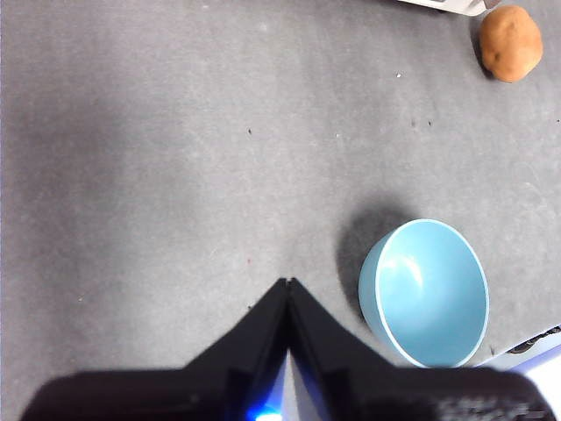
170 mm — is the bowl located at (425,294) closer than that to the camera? no
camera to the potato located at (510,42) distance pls about 46.4 cm
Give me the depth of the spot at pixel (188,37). about 33.1 cm
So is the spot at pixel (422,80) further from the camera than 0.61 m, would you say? no
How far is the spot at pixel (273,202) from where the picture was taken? about 33.5 cm
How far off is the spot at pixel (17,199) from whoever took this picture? about 25.6 cm
